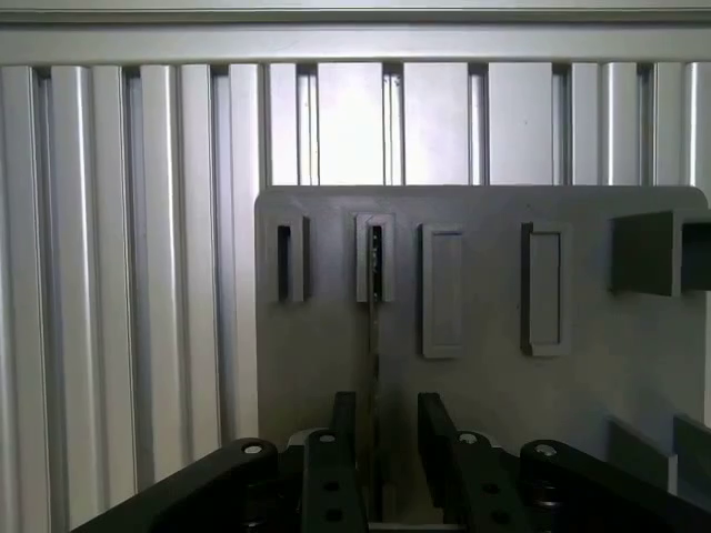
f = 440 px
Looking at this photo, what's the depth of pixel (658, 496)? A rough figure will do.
about 8 cm
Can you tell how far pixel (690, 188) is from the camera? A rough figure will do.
about 20 cm
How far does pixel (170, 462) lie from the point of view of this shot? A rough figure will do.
about 20 cm
